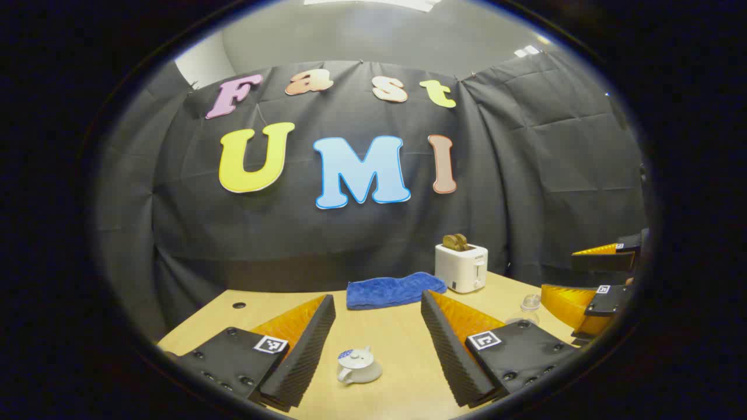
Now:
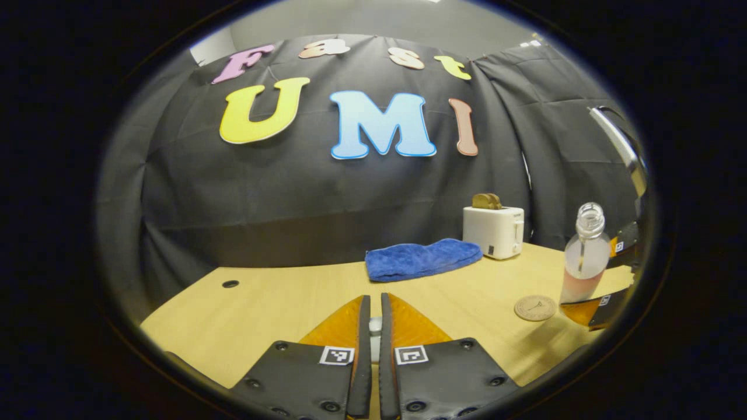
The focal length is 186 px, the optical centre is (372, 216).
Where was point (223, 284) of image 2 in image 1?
[233, 305]
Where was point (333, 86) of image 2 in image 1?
[317, 130]
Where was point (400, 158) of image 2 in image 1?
[377, 205]
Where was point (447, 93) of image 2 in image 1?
[428, 127]
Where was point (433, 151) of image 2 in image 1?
[407, 197]
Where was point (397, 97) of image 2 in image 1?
[376, 141]
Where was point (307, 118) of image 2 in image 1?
[294, 168]
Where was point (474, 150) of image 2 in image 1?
[451, 187]
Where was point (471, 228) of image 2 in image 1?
[440, 264]
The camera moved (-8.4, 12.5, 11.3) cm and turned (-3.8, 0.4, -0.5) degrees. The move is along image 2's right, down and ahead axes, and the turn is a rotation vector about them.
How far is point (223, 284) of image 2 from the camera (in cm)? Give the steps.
Same point in image 1: (233, 305)
Lens distortion: too large to triangulate
Estimated depth ≈ 39.3 cm
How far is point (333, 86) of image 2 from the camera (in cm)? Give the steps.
Same point in image 1: (317, 130)
Lens distortion: too large to triangulate
Estimated depth ≈ 55.3 cm
